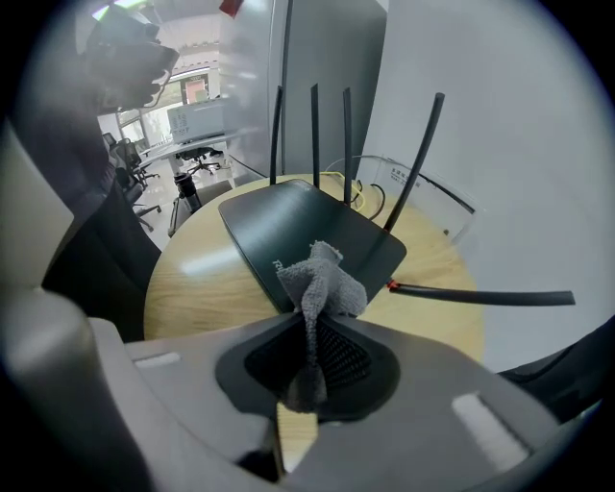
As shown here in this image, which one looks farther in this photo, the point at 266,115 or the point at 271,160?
the point at 266,115

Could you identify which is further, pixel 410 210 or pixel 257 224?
pixel 410 210

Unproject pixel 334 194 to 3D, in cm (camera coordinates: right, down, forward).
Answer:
(6.5, -12.1, 35.1)

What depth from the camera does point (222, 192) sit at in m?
0.762

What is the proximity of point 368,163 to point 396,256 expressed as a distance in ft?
1.457

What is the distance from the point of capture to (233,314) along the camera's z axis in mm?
148

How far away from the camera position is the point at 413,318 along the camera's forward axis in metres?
0.151

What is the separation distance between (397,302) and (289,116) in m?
0.521

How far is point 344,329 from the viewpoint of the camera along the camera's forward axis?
77 millimetres

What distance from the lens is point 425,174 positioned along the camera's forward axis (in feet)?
1.029

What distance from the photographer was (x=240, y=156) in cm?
56.4

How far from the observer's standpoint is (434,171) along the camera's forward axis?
0.947 feet

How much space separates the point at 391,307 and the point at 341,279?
4.20 inches

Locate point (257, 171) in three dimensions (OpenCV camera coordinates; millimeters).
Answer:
(-197, -269, 498)

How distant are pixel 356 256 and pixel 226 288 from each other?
16.7cm

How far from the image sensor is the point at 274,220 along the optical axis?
0.193 meters

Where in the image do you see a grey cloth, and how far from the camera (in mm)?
(324, 282), 108 mm

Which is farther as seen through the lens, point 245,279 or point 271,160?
point 271,160
